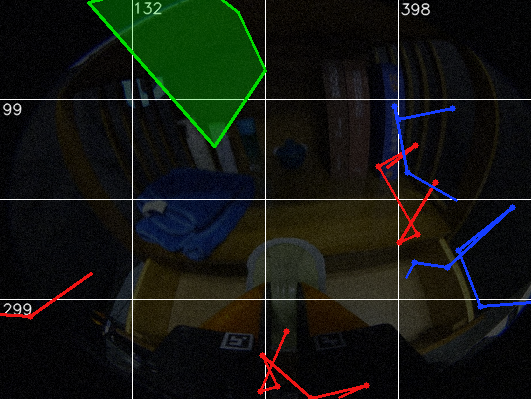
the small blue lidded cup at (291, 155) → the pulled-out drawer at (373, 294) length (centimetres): 34.1
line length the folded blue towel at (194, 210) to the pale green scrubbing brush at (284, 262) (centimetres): 15.8
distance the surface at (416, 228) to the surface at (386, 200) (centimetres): 8.0
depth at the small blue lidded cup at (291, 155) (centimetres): 36.9
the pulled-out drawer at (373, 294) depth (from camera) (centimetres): 24.3
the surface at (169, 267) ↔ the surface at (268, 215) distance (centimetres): 24.0
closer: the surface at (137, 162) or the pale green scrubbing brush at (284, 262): pale green scrubbing brush at (284, 262)
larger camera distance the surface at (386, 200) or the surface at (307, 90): surface at (307, 90)
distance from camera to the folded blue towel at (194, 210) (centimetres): 24.7
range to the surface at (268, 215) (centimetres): 29.9
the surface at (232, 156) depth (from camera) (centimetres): 42.1
